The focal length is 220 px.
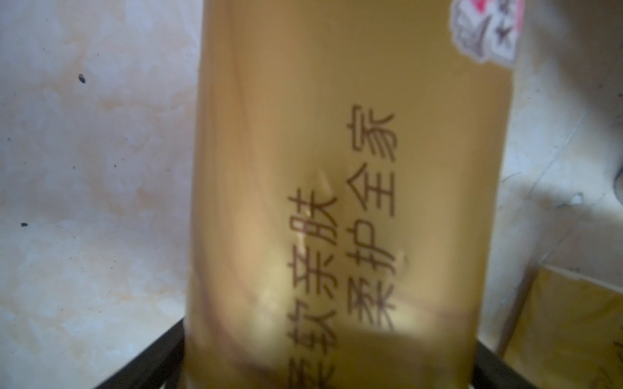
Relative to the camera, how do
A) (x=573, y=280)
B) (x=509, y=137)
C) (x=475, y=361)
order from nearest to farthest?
(x=475, y=361) < (x=573, y=280) < (x=509, y=137)

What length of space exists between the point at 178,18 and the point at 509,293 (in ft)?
0.769

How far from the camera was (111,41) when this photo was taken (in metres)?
0.129

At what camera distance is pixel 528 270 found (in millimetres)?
116

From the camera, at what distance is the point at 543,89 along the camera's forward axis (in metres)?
0.113

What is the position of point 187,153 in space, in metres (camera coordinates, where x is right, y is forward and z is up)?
(-0.075, 0.128, 0.021)

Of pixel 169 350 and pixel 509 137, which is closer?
pixel 169 350

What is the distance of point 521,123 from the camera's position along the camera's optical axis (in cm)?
11.4

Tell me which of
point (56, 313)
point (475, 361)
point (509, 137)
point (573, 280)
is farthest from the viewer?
point (56, 313)

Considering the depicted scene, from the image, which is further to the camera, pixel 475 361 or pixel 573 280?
pixel 573 280

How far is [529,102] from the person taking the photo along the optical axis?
0.374 ft

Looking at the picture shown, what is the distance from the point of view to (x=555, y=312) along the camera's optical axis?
0.096m

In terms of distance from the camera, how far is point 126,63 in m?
0.129

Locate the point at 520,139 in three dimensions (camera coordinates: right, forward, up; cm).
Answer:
(10.8, 11.5, 2.6)

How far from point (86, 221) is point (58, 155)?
0.042 meters

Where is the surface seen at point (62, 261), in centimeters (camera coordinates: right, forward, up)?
(-15.7, 13.5, -4.0)

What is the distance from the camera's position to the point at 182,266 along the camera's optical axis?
5.14 inches

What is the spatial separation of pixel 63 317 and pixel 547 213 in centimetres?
28.7

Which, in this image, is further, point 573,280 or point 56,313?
point 56,313

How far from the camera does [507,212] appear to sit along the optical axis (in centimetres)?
11.6

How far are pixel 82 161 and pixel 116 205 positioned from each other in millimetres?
33

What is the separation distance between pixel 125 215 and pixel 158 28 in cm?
10.5

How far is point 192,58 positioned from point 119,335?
16.3cm
